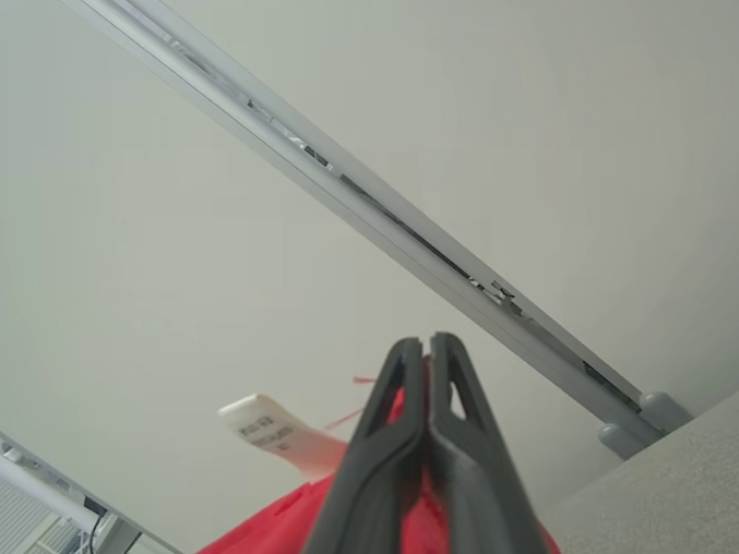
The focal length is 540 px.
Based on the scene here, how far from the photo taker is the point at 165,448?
102.0 cm

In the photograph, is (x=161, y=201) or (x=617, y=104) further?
(x=161, y=201)

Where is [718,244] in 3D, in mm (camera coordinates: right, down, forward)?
(390, -37, 568)

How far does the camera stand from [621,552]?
0.353 metres

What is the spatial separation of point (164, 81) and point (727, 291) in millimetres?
725

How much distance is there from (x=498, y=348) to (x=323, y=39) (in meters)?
0.436

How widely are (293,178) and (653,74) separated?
42.8cm

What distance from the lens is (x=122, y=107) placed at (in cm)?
73.4

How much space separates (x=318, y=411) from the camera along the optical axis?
0.858m

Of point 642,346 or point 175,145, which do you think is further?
point 175,145

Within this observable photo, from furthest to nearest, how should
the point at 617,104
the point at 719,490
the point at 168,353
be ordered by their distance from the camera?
the point at 168,353, the point at 617,104, the point at 719,490

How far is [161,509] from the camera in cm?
111.6

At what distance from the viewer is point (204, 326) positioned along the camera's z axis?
0.857 metres

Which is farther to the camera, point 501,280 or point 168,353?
point 168,353

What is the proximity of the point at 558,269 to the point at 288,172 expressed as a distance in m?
0.358

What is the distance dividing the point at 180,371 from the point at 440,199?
53.7 cm

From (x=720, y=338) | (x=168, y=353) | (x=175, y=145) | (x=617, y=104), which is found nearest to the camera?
(x=617, y=104)

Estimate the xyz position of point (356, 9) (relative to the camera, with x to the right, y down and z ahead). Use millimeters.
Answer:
(-13, -285, 591)

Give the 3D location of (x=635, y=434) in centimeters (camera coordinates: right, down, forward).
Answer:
(37.0, 22.0, 70.7)

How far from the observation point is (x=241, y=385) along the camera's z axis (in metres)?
0.883

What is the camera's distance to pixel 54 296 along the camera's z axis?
0.932 metres

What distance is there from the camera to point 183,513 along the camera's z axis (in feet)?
3.608

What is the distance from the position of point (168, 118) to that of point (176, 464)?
2.118 ft
